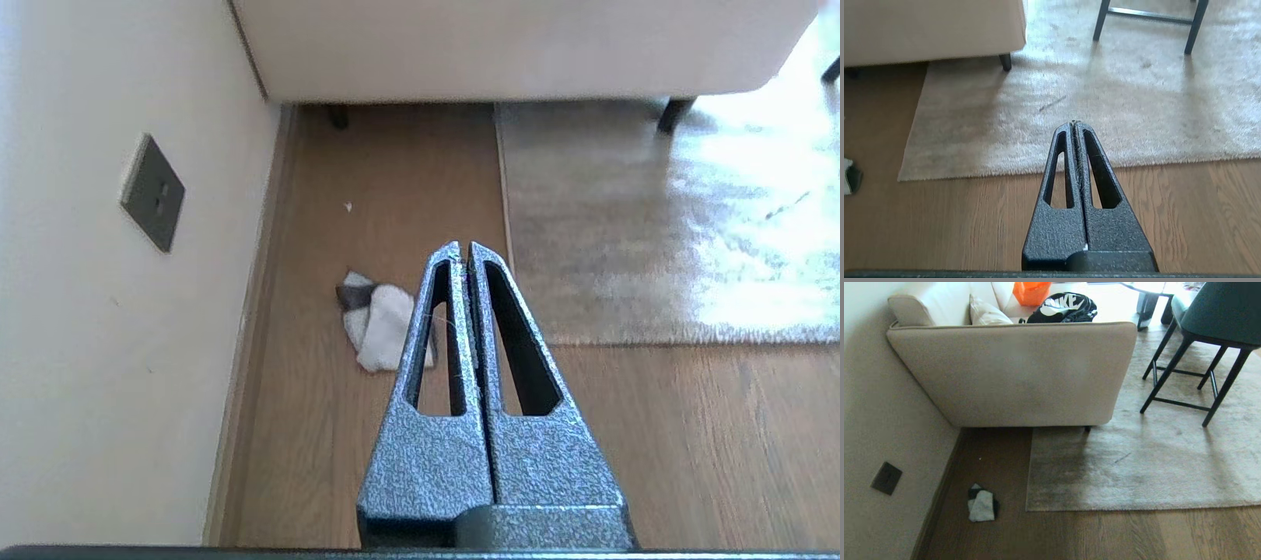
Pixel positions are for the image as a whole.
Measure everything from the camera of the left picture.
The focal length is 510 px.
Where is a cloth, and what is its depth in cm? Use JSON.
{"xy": [380, 326], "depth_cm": 76.3}
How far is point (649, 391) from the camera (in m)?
0.76
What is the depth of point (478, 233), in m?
0.89
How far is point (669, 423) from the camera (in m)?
0.73
